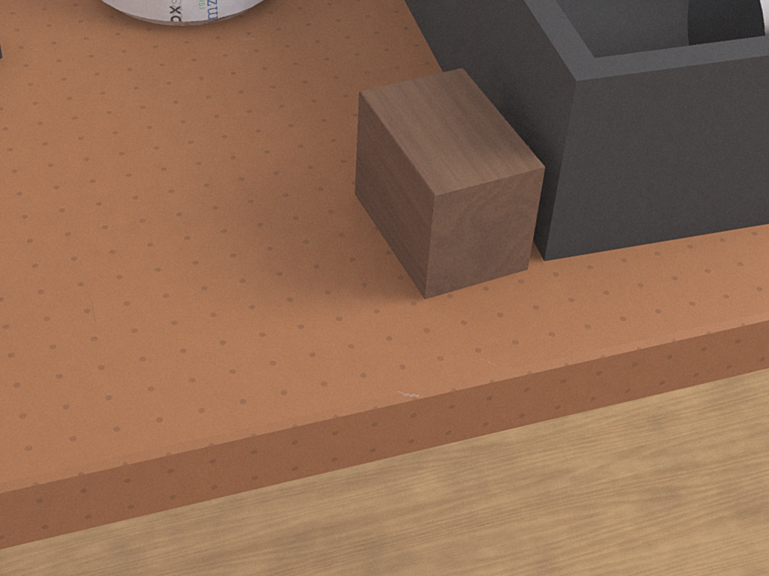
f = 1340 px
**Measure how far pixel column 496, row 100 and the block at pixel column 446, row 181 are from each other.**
~75 mm

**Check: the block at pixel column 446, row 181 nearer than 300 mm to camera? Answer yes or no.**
no

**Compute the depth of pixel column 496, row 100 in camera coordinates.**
~479 mm

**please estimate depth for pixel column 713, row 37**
~508 mm

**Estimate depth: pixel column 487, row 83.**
~486 mm

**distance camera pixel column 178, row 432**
~397 mm

